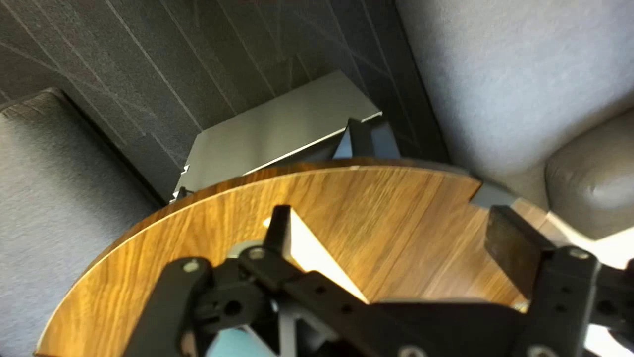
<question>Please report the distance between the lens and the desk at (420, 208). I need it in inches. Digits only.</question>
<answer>14.8</answer>
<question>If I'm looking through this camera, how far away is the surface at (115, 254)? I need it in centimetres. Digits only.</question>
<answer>34.8</answer>
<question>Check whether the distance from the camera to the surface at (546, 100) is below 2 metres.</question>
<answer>Yes.</answer>
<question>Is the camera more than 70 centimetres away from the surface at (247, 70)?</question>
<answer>Yes.</answer>
